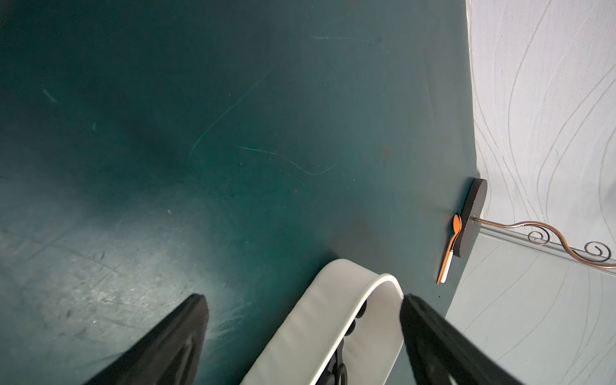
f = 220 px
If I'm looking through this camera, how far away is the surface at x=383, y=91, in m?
0.258 m
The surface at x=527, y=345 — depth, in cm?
62.6 cm
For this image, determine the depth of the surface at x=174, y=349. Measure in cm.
7.3 cm
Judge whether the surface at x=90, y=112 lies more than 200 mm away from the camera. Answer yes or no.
no
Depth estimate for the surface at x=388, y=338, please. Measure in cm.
25.8 cm
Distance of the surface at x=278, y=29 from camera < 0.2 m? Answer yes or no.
yes
